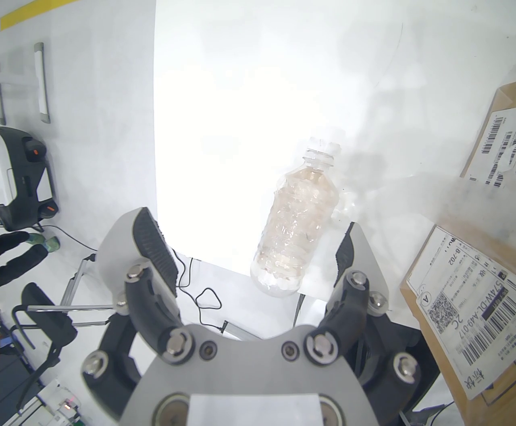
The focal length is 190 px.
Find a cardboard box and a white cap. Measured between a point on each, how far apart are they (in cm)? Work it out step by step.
Cardboard box: pixel (448, 261), depth ≈ 16.9 cm
White cap: pixel (330, 148), depth ≈ 21.6 cm
Offset across the image ≈ 15.3 cm
Depth offset = 21.6 − 16.9 = 4.7 cm
Total distance = √(offset across the image² + depth offset²) = √(15.3² + 4.7²) = 16.0 cm
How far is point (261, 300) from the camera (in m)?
1.08
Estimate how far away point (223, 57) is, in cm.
21.8
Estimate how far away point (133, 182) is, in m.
1.11
